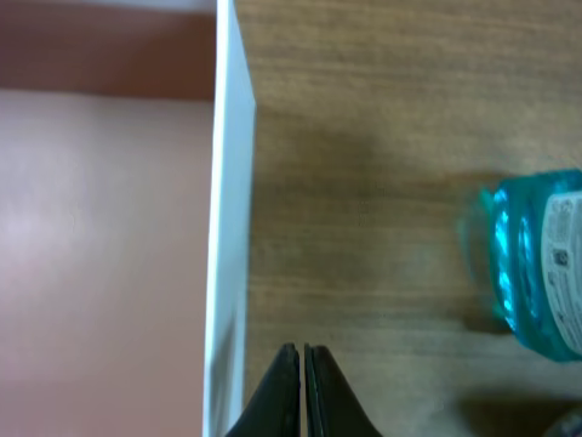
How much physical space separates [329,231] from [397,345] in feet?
0.20

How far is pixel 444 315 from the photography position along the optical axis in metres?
0.18

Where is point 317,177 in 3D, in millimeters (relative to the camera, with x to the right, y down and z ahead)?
(12, -19, 179)

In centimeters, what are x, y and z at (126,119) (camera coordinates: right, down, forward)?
(-7.2, -4.4, 17.7)

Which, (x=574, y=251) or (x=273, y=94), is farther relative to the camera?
(x=273, y=94)

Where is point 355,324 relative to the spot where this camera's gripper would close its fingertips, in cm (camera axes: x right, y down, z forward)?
(2.5, 1.4, 8.4)

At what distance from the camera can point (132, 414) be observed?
0.18 meters

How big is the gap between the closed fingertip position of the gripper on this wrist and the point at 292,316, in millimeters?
85

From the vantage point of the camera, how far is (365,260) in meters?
0.18

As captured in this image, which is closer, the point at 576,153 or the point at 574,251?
the point at 574,251

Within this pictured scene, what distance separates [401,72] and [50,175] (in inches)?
6.48

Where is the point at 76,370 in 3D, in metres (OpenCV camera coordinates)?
(-0.093, 0.067, 0.176)

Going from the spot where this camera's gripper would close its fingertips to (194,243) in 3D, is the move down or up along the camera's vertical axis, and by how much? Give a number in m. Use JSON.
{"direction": "up", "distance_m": 0.024}

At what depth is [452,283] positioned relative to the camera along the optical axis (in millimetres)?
180

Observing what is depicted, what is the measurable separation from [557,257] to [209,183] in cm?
13.9

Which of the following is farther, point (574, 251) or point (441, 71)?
point (441, 71)

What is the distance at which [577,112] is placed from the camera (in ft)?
0.60

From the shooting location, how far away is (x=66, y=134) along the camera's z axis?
177 mm

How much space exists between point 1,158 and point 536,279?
226mm

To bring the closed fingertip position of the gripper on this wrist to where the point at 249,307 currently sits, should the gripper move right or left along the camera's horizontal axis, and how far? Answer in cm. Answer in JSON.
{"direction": "left", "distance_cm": 2.3}

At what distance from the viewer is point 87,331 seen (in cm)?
17.7

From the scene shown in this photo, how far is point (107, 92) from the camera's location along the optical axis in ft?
0.57

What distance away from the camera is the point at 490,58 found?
18.1 cm

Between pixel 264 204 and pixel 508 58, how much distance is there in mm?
135

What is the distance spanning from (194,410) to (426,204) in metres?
0.14
